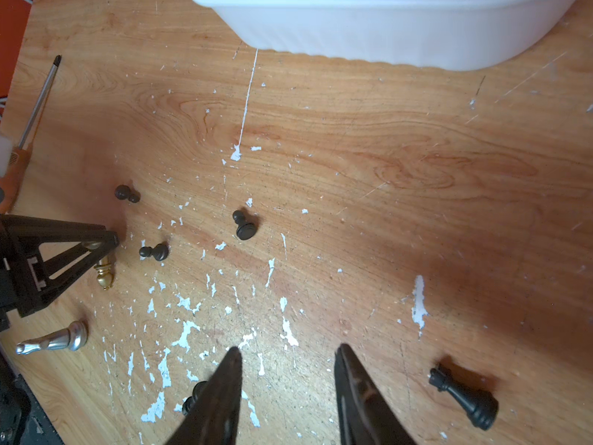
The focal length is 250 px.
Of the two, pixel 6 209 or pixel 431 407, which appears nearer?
pixel 431 407

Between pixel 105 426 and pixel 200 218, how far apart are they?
0.227 meters

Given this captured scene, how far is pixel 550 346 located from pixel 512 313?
0.062 ft

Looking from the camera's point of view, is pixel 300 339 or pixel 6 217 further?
pixel 6 217

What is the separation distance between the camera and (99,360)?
26.9 centimetres

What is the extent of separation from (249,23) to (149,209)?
7.52 inches

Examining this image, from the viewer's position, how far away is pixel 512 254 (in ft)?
0.452

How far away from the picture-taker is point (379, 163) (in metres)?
0.169

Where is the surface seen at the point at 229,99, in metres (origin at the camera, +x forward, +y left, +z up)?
(0.228, 0.063, 0.107)

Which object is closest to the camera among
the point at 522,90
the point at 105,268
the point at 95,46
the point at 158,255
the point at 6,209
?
the point at 522,90

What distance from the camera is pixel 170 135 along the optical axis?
0.840 ft

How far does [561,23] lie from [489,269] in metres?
0.131

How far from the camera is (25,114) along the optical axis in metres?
0.406

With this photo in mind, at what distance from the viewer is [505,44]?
0.124 meters

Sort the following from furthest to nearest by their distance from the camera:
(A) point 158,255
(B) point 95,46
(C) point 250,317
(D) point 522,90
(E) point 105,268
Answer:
(B) point 95,46 → (E) point 105,268 → (A) point 158,255 → (C) point 250,317 → (D) point 522,90

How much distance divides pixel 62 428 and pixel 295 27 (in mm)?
450

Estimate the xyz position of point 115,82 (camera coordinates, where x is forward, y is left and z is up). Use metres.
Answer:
(0.307, 0.230, 0.166)

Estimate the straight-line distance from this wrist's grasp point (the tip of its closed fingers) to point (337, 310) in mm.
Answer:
82

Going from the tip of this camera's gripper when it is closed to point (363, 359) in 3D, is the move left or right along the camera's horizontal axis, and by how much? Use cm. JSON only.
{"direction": "right", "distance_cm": 4.5}

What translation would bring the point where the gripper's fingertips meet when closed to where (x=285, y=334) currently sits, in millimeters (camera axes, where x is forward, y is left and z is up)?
(89, 6, -28)

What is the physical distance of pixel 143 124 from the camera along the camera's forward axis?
27.6 cm

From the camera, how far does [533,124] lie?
0.455 ft

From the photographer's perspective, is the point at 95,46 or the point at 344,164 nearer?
the point at 344,164

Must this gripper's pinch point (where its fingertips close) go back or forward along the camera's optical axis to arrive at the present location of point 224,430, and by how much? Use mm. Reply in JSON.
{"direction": "back", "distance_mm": 22}

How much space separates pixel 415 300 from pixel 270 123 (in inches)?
6.42

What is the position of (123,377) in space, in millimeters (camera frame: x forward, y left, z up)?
(251, 176, -147)

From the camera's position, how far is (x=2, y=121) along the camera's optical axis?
0.448 m
